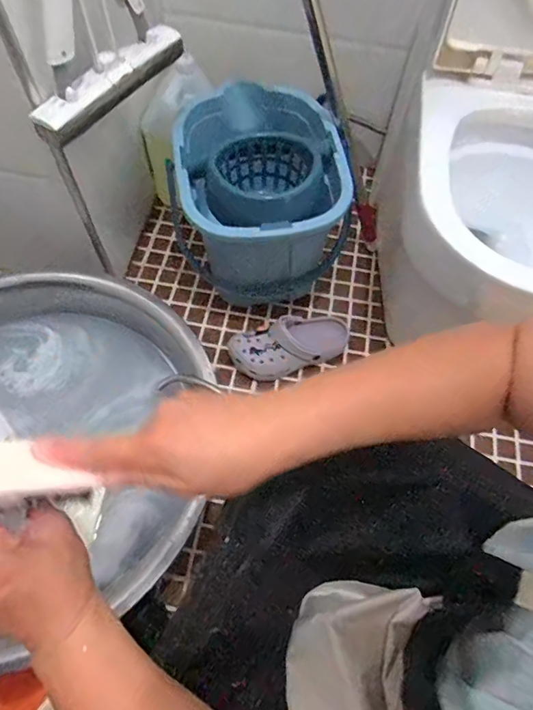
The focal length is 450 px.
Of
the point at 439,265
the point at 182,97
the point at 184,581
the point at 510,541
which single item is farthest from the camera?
the point at 182,97

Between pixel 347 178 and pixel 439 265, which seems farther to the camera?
pixel 347 178

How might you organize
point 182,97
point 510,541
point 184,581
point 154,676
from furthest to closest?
point 182,97, point 184,581, point 510,541, point 154,676

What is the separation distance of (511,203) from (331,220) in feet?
1.138

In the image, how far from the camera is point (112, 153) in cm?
92.7

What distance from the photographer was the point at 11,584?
268 millimetres

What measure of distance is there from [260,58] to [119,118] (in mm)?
362

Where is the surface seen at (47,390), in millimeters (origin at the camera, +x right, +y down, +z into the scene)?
(-392, 64, 804)

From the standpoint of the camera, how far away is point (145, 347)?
2.778 feet

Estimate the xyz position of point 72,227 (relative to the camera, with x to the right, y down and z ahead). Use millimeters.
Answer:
(-369, -243, 856)

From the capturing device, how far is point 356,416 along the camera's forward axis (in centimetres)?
31.7

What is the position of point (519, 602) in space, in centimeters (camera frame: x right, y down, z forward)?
(14.8, 14.5, 26.4)

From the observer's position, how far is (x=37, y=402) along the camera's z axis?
0.793 metres

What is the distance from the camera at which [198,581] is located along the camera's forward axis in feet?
2.396

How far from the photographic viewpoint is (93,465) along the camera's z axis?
0.292 metres

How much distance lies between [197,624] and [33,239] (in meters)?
0.765

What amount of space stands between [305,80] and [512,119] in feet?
1.573

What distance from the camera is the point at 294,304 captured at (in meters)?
0.985

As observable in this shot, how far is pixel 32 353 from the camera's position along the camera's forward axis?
826 millimetres

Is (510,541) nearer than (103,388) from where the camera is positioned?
Yes

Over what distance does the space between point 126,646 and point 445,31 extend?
0.861m

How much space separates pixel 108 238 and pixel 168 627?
0.750m

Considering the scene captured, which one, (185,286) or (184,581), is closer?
(184,581)
